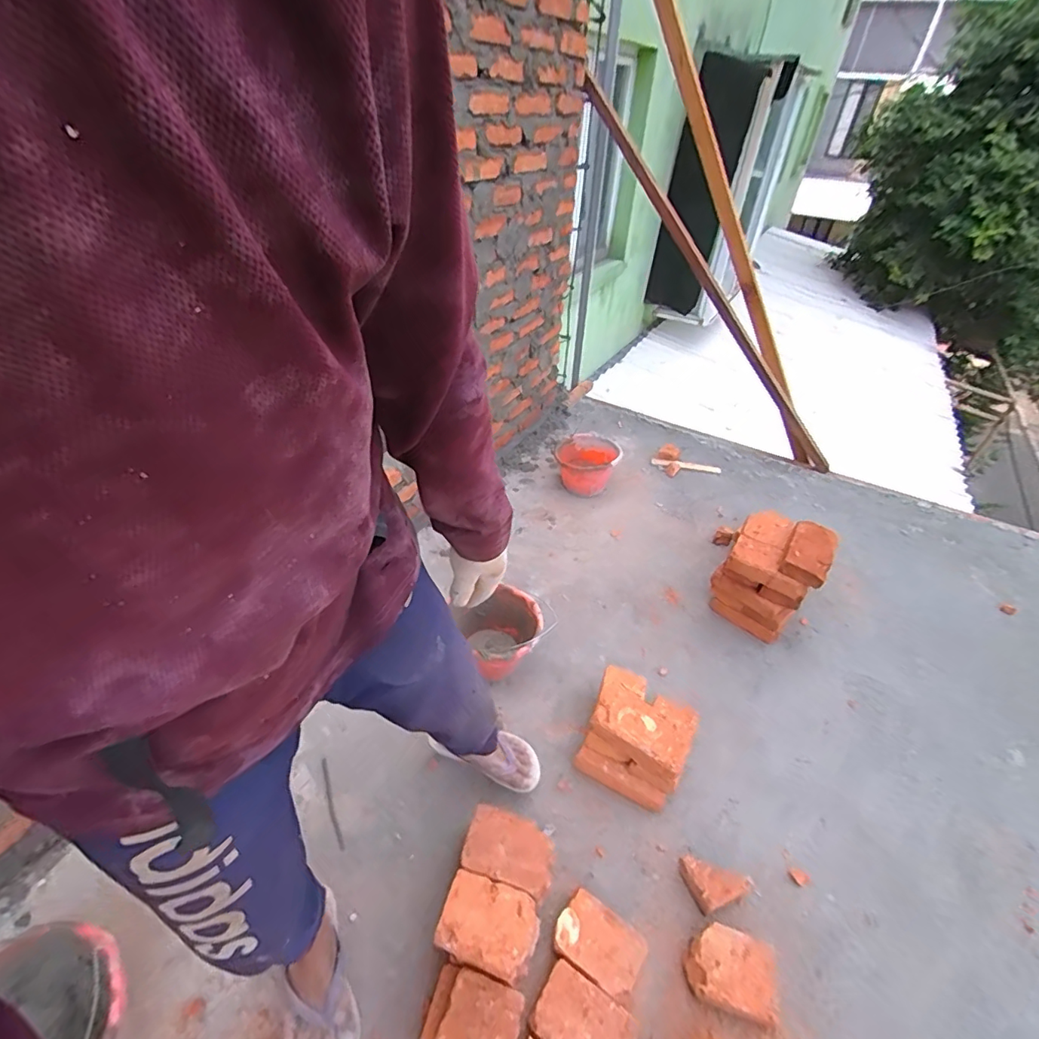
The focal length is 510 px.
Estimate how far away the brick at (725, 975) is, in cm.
88.2
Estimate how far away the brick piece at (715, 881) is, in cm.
99.7
